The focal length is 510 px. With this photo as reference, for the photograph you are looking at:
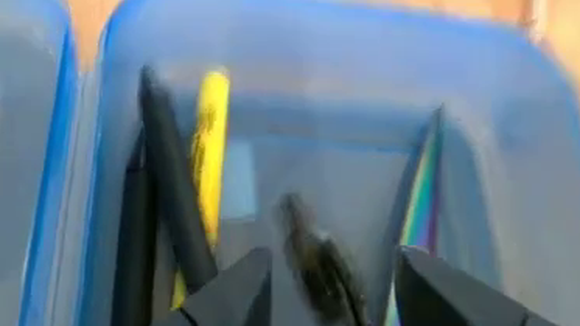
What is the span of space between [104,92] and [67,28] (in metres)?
0.027

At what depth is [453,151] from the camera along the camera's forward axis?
0.588 ft

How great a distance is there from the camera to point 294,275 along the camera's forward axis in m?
0.147

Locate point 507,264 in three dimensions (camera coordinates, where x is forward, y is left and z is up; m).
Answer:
(0.165, -0.071, -0.033)

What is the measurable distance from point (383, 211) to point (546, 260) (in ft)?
0.193

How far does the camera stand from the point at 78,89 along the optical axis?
0.149 m

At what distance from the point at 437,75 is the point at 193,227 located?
4.51 inches

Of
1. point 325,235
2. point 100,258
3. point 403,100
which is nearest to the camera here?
point 100,258

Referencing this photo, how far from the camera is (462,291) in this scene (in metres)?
0.081

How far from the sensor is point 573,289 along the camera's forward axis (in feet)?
0.551

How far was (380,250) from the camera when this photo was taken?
15.8cm

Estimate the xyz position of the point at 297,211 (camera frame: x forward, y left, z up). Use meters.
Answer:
(0.155, -0.002, -0.015)

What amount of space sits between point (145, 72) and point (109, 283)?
2.60 inches

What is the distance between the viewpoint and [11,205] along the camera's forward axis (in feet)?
0.423

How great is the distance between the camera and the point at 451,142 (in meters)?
0.181

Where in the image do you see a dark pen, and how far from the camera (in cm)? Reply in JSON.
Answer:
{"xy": [325, 305], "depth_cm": 14.5}

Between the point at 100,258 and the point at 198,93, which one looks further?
the point at 198,93

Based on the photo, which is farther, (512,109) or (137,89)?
(512,109)

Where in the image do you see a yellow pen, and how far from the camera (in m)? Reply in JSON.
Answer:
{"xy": [209, 154], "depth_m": 0.147}
